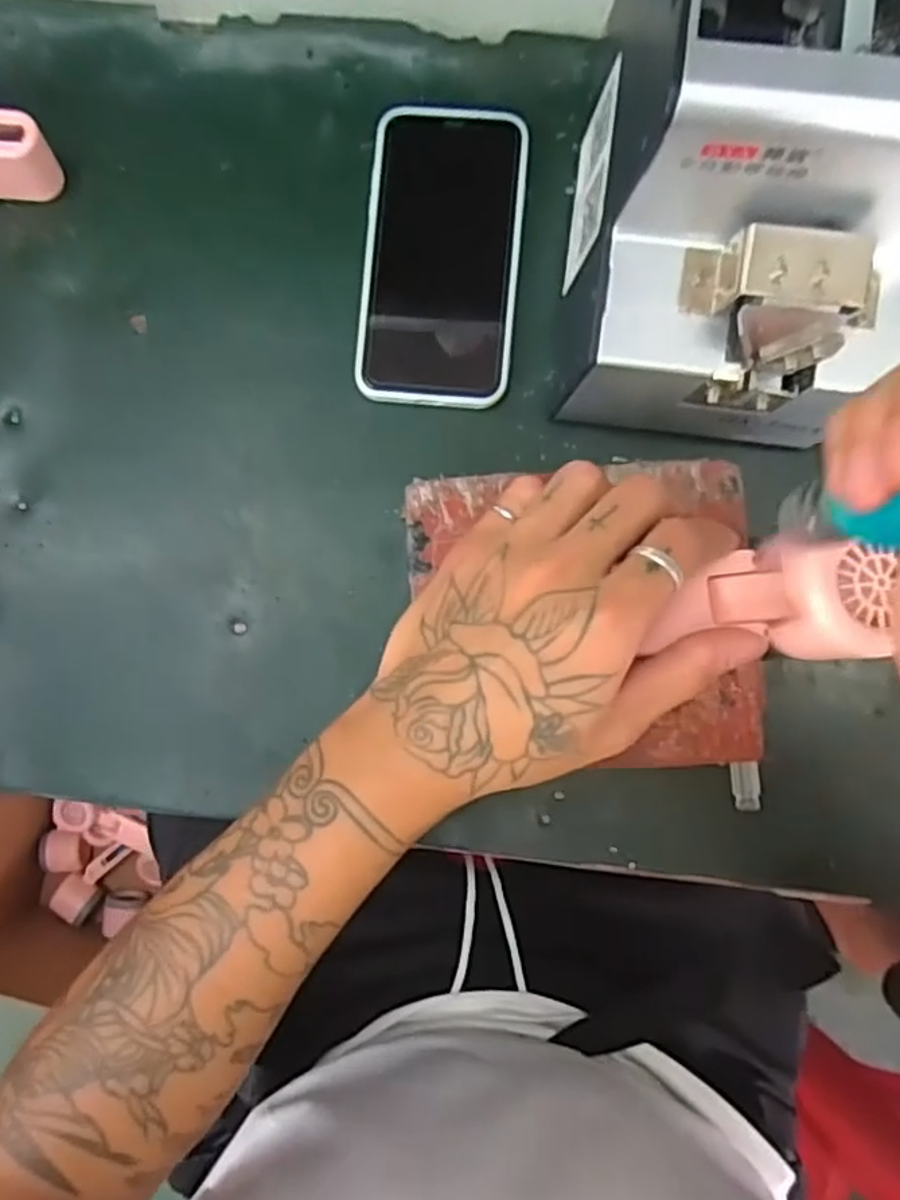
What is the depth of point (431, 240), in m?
0.378
